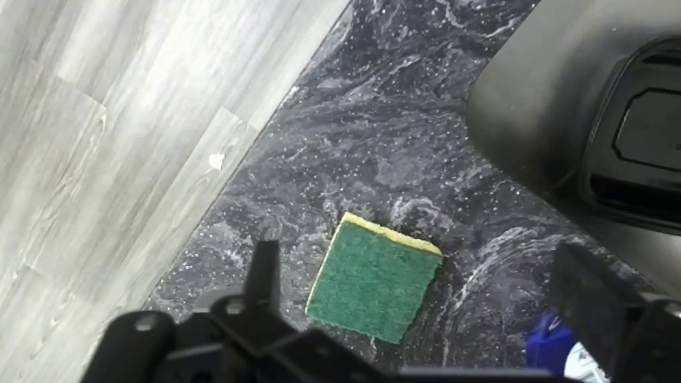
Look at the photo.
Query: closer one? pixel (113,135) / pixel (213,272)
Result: pixel (213,272)
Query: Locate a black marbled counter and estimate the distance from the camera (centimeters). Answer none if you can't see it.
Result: (380,141), 32 centimeters
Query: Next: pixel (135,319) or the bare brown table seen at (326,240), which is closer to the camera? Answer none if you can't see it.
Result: none
